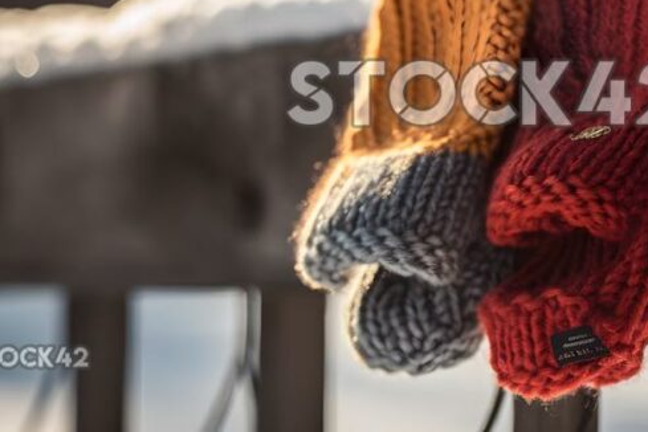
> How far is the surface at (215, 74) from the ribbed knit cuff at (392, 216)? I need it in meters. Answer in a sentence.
The estimated distance from the ribbed knit cuff at (392, 216) to the surface at (215, 74) is 0.265 m.
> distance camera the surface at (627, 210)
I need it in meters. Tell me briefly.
The camera depth at the surface at (627, 210) is 0.744 m.
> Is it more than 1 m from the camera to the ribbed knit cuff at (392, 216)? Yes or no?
no
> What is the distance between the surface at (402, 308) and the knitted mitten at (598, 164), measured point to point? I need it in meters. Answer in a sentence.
The real-world distance between the surface at (402, 308) and the knitted mitten at (598, 164) is approximately 0.116 m.
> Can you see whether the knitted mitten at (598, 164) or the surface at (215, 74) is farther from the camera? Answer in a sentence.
Of the knitted mitten at (598, 164) and the surface at (215, 74), the more distant from the viewpoint is the surface at (215, 74).
